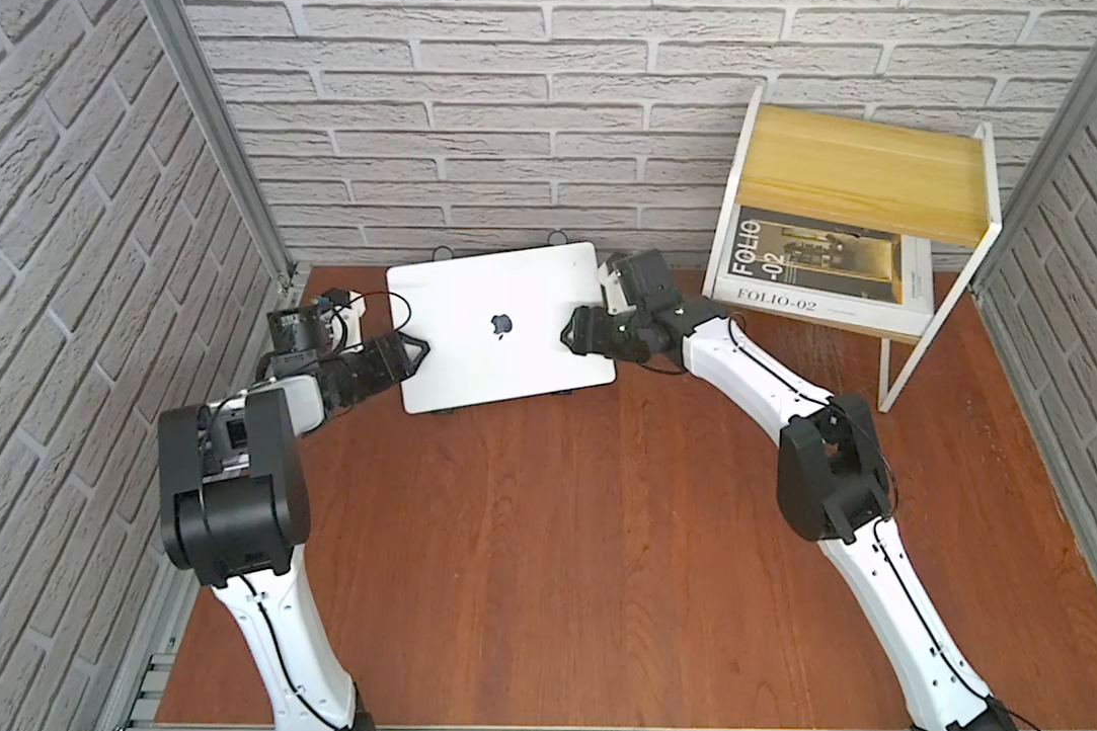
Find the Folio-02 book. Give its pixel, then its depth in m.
(775, 261), 0.966 m
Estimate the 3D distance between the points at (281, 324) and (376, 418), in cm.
23.9
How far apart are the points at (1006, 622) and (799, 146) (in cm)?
62.5
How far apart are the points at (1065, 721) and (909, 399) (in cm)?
40.7
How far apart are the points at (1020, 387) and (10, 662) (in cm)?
132.3
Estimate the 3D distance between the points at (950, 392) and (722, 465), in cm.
37.3
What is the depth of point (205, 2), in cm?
91.8
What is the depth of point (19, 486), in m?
0.696
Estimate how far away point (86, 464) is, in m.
0.788
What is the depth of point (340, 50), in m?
0.966
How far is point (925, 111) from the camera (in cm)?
104.0
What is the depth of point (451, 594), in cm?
88.8
